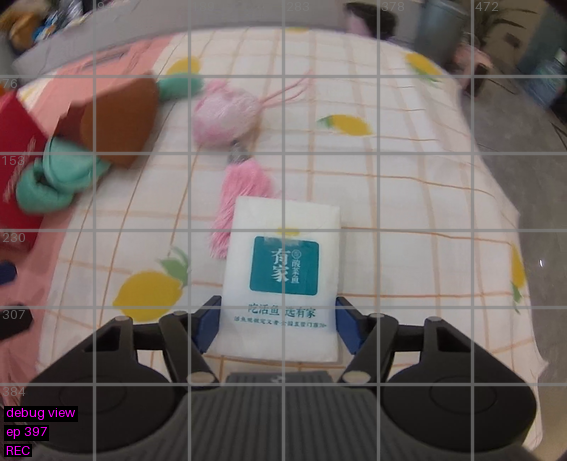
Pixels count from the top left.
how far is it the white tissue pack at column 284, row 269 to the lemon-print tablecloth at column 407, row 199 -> 12.3 cm.
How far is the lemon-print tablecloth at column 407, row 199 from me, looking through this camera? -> 19.2 cm.
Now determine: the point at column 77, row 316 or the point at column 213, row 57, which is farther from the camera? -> The point at column 213, row 57.
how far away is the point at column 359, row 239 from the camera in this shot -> 18.1 cm.
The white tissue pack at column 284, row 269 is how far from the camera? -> 13.8 cm.
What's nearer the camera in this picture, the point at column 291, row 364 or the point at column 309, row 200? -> The point at column 291, row 364.
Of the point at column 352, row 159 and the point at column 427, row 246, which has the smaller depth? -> The point at column 427, row 246.
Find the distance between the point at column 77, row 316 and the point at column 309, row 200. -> 20.4 cm.
